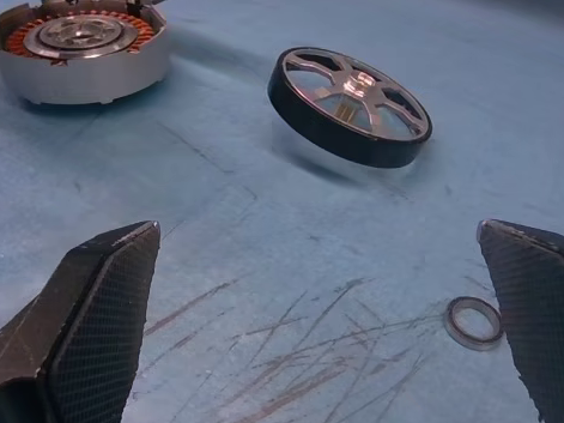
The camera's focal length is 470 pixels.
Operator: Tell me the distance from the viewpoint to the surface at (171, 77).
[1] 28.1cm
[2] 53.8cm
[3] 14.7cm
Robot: 1
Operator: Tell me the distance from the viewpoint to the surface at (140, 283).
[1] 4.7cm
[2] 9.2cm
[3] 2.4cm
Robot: 2
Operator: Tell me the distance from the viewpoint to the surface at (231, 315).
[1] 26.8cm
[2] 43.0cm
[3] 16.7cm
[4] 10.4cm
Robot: 3
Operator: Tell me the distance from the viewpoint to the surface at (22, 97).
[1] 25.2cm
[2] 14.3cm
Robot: 1
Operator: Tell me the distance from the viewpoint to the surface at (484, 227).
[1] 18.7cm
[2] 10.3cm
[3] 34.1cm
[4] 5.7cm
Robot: 2
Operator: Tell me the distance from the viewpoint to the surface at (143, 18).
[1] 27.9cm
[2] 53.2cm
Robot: 1
